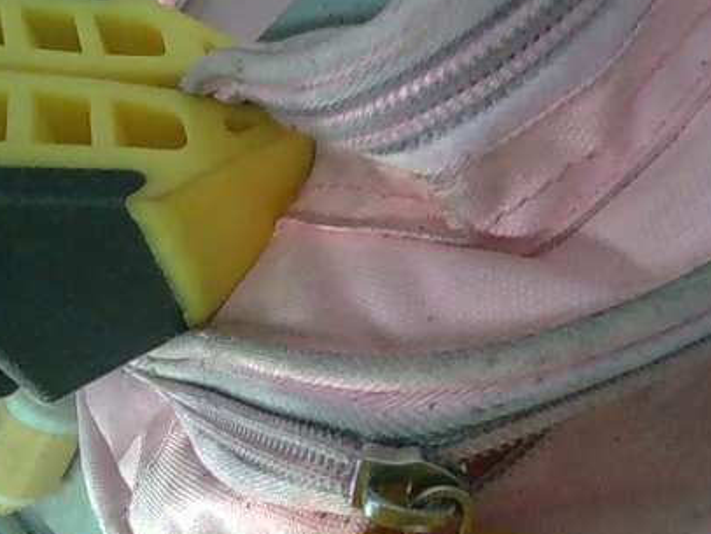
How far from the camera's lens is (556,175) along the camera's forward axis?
92mm

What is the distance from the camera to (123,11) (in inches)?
4.80

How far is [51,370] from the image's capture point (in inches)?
4.77

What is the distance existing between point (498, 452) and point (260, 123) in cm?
6.3

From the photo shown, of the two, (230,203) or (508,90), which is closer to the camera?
(508,90)

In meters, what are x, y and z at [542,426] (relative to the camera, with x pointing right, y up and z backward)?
(0.024, -0.020, -0.086)

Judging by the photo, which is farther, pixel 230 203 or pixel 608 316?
pixel 230 203

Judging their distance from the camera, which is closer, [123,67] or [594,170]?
[594,170]

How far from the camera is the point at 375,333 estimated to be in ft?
0.314

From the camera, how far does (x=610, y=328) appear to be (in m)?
0.080

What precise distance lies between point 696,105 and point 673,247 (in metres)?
0.020

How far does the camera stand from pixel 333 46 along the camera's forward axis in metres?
0.096

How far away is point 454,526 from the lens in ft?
0.275

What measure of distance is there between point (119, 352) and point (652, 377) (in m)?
0.087

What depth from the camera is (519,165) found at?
0.092 m

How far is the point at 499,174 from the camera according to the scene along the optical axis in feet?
0.304

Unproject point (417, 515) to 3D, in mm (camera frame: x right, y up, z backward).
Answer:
(8, -30, -81)

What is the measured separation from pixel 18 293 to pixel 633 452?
91 mm

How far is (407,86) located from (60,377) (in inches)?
3.14

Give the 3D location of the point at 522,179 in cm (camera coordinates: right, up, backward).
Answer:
(2.3, 1.2, -9.3)

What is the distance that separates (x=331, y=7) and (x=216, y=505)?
0.262 ft
